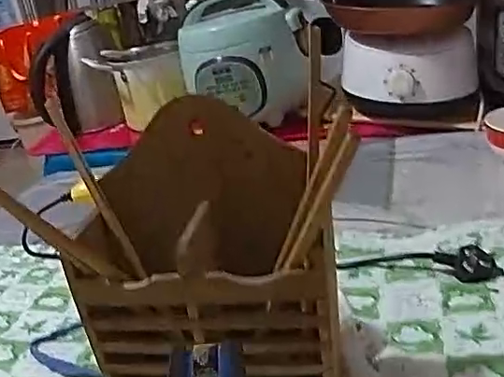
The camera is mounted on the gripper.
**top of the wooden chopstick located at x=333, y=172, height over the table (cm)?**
~17.9 cm

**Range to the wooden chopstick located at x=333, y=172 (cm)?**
~23.8 cm

